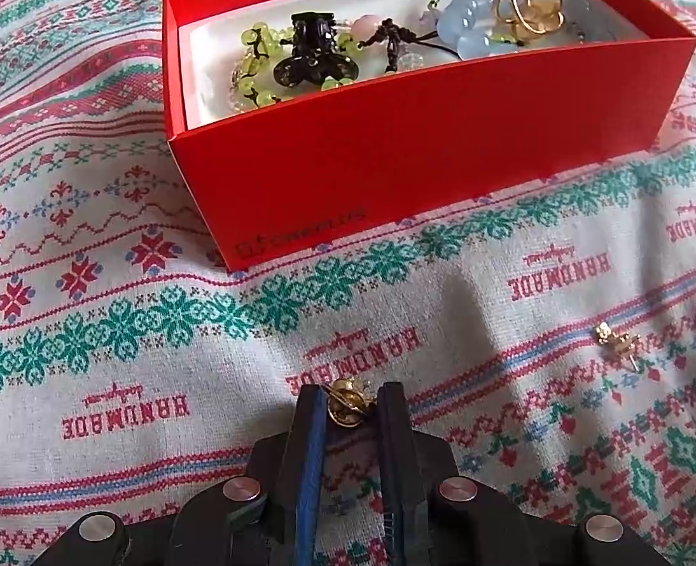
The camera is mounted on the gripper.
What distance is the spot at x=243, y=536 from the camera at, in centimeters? I'd estimate 7.0 centimeters.
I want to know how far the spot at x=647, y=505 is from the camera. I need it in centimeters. It's 9.8 centimeters away.
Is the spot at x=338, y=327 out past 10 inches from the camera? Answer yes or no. no
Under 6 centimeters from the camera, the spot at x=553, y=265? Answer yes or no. no
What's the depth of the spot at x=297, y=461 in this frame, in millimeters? Its depth is about 86 millimeters.
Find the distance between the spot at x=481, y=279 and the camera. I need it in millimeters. The camera is 135 millimeters from the spot at x=481, y=279.
